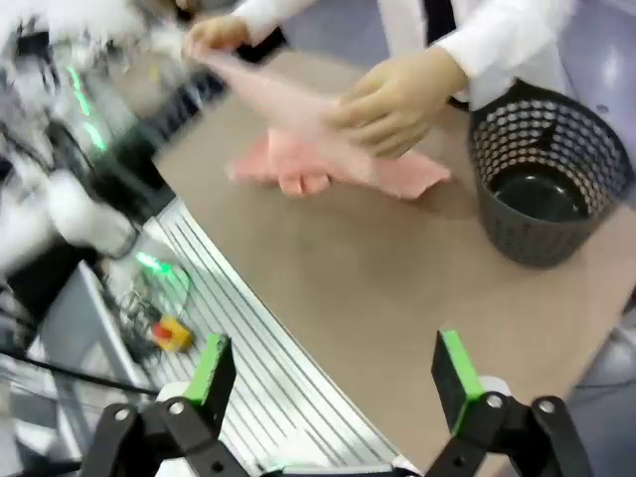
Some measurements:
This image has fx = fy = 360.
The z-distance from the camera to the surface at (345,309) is 62 cm.
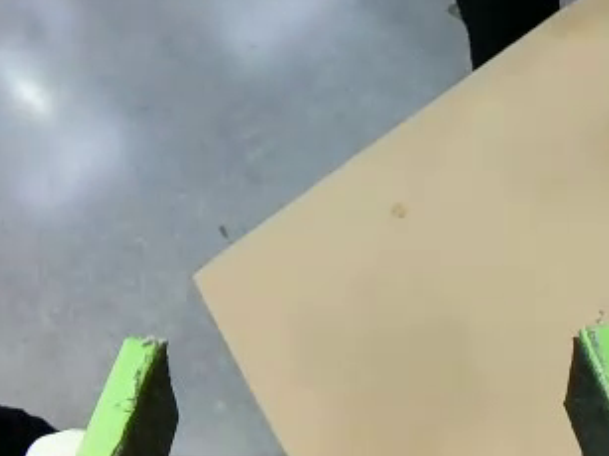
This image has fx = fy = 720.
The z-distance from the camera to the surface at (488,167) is 82 cm.
